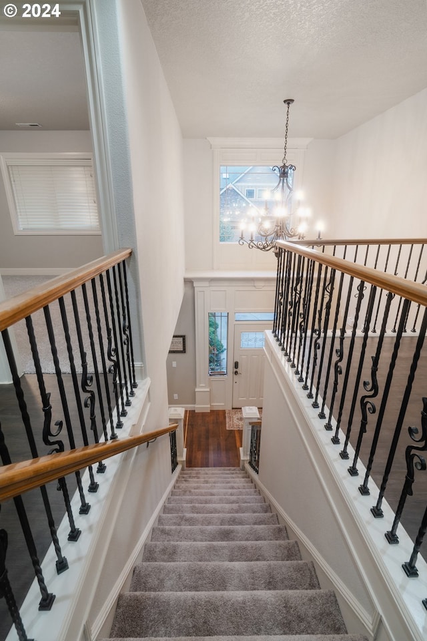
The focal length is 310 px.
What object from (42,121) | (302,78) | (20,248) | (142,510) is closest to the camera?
(142,510)

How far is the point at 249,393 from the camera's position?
6.78m

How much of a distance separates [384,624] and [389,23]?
11.9ft

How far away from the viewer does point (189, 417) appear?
21.9ft

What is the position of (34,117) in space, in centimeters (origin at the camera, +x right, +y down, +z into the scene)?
(-237, -268, 404)

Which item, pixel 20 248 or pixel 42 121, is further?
pixel 20 248

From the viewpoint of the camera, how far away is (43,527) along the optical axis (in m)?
1.28

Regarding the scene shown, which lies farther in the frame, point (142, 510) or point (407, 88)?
point (407, 88)

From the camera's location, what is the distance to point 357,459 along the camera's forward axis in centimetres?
140

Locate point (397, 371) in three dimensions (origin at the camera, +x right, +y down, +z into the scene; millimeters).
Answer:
(1567, 433, 2596)

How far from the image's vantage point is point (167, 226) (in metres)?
3.39

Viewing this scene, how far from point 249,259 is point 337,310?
4534mm

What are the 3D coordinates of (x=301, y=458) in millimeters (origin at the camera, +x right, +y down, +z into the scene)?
(579, 909, 2016)

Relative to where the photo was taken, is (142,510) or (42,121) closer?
(142,510)

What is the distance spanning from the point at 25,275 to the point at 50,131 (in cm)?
228

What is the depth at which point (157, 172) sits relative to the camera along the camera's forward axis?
2.76 m

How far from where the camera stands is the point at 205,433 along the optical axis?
6.22 m

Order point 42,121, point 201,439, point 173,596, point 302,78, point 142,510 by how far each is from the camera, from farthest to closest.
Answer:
point 201,439
point 42,121
point 302,78
point 142,510
point 173,596

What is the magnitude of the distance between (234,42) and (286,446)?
3.32 metres

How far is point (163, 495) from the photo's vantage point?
10.4ft

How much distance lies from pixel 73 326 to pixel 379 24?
12.3 feet

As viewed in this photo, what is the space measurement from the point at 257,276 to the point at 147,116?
3.78m

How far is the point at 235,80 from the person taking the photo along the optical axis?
3188mm
